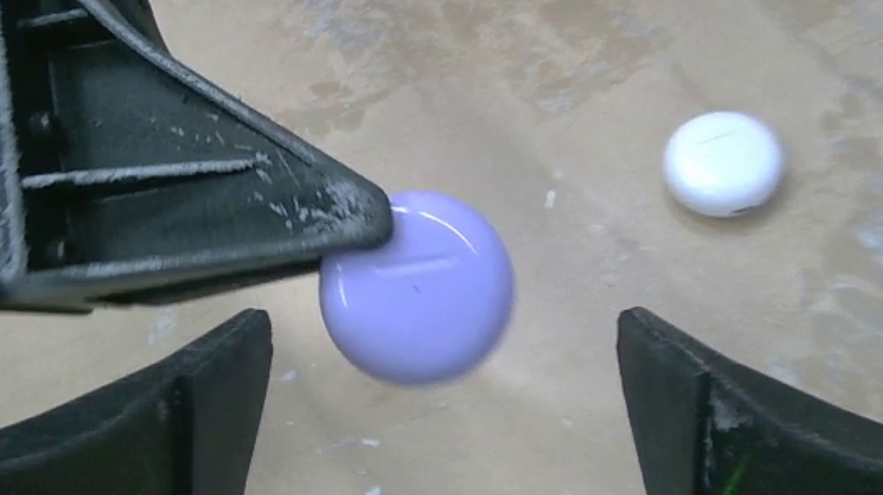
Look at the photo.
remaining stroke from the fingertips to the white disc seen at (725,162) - 12 centimeters.
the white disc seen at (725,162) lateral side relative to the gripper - Right.
